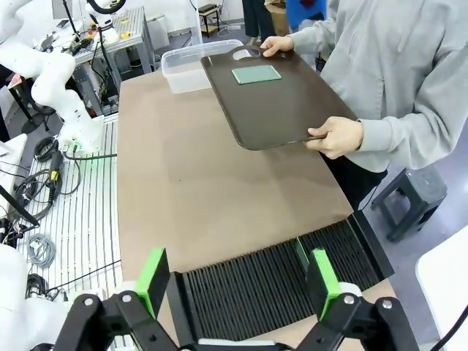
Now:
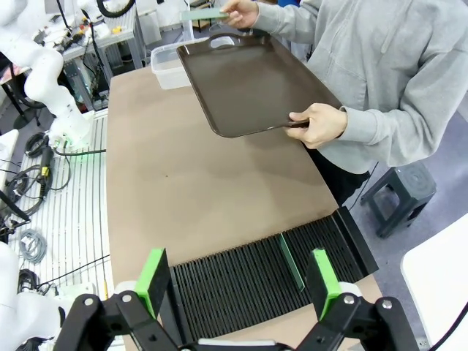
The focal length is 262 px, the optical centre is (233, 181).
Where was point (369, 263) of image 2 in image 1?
[385, 267]
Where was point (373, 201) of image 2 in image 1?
[384, 205]
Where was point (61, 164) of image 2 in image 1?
[71, 168]
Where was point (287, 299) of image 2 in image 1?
[303, 305]
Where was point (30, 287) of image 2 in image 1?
[38, 292]
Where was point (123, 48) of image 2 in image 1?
[131, 53]
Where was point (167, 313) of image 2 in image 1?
[181, 319]
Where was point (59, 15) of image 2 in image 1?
[67, 20]
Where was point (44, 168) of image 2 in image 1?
[53, 172]
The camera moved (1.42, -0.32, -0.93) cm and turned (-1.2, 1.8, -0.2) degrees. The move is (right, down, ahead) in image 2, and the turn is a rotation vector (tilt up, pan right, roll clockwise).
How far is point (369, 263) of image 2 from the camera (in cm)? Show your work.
Match in image 1: (385, 267)
Lens distortion: too large to triangulate
Depth ~ 52.0 cm
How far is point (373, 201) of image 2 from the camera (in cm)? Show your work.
Match in image 1: (384, 205)
Lens distortion: too large to triangulate
Depth ~ 157.9 cm
